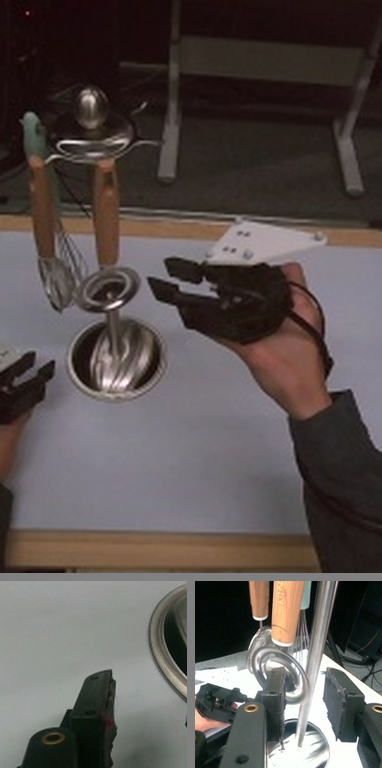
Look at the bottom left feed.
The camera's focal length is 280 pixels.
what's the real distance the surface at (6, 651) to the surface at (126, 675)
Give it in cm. About 7.2 cm
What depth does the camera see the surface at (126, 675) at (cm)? About 15.1 cm
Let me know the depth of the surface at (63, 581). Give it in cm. About 21.7 cm
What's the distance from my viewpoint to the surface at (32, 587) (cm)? About 21.3 cm
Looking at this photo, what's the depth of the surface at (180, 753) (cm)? About 11.8 cm
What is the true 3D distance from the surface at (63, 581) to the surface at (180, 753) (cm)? About 15.7 cm
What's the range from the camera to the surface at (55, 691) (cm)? About 14.7 cm
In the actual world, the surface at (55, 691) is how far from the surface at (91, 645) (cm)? About 3.8 cm
